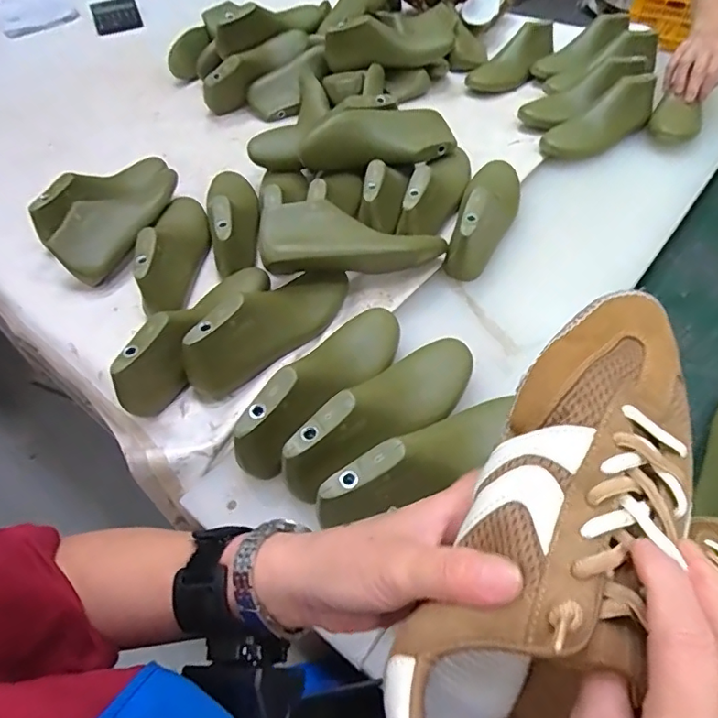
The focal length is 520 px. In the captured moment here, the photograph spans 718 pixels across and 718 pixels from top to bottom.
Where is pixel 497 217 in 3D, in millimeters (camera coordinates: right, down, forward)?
(191, -195, 718)

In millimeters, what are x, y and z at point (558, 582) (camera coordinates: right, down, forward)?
(74, 83, 195)

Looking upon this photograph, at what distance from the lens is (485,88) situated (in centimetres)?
105.9

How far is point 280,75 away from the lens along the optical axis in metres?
1.00

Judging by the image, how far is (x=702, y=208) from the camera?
2.763ft

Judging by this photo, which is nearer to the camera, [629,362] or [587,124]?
[629,362]

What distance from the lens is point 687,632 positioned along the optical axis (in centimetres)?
16.4

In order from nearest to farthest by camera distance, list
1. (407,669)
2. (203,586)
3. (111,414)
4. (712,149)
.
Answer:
(407,669) → (203,586) → (111,414) → (712,149)

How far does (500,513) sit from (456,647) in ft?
0.18

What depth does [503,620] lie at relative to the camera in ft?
0.64

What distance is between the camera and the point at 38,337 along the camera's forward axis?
691mm

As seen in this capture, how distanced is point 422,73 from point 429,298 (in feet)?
1.99

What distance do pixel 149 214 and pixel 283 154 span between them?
0.23 metres

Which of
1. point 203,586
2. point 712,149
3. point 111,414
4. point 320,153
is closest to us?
point 203,586

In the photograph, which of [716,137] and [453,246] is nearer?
[453,246]

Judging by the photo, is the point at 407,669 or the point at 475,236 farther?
the point at 475,236

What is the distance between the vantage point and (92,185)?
78.7cm

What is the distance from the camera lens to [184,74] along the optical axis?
3.639 ft

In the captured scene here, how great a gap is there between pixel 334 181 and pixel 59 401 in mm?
1234

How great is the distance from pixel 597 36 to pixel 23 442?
169.5cm

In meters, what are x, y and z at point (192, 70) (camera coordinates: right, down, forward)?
(-0.346, -0.600, 1.086)

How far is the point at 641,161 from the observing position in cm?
89.0

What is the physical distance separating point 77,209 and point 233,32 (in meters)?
0.56
